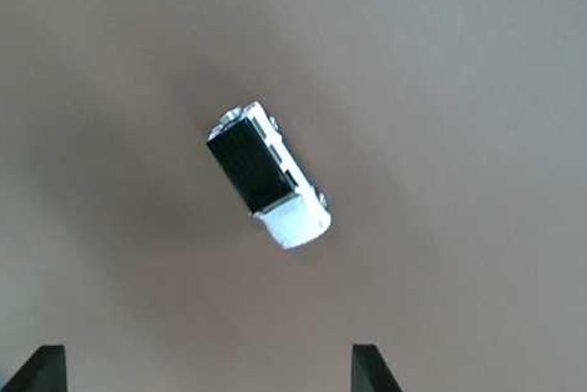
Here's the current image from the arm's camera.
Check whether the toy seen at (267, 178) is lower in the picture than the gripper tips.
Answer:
no
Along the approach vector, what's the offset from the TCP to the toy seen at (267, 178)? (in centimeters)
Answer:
22.5cm
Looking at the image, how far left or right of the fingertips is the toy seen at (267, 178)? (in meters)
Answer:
0.031m right
